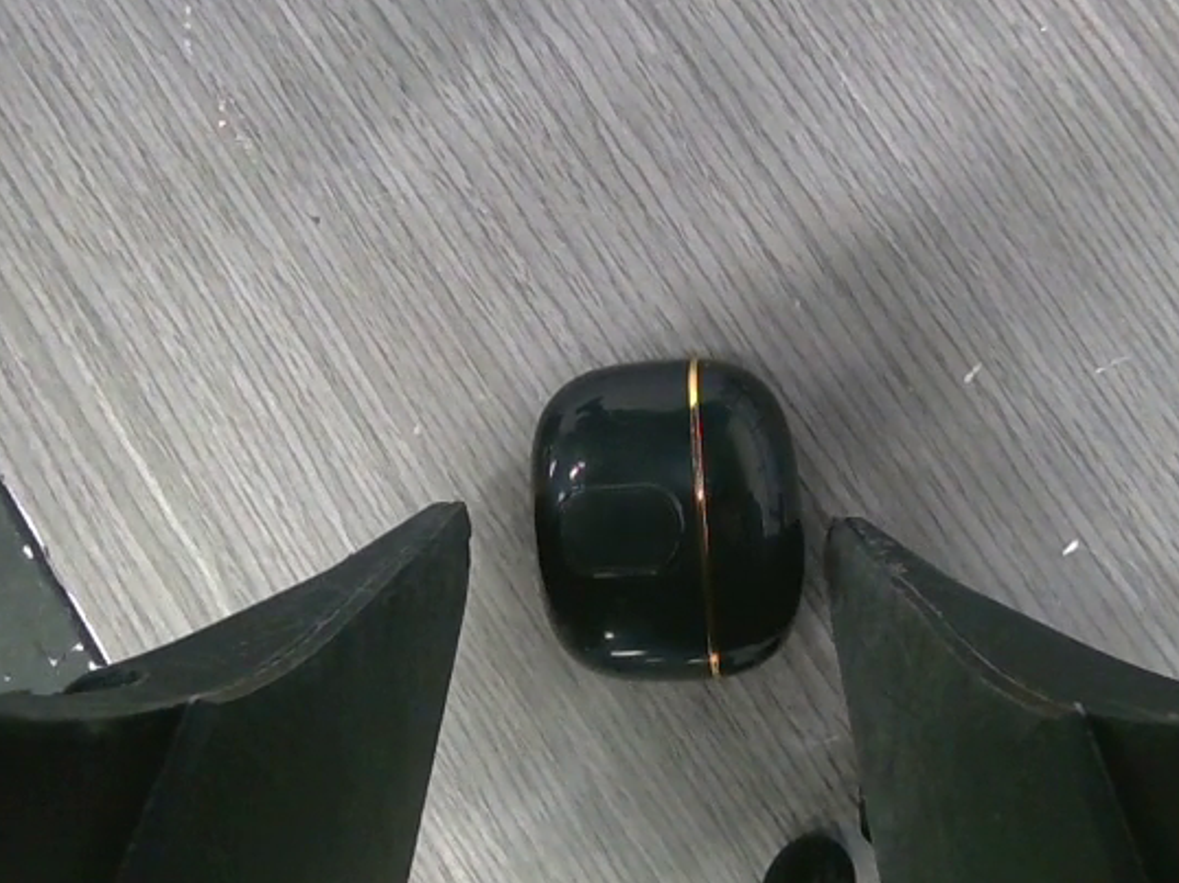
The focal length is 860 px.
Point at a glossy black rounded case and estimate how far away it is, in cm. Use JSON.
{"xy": [667, 511], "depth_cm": 13.3}
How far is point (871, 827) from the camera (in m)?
0.12
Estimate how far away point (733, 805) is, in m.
0.15
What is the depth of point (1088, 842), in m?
0.06
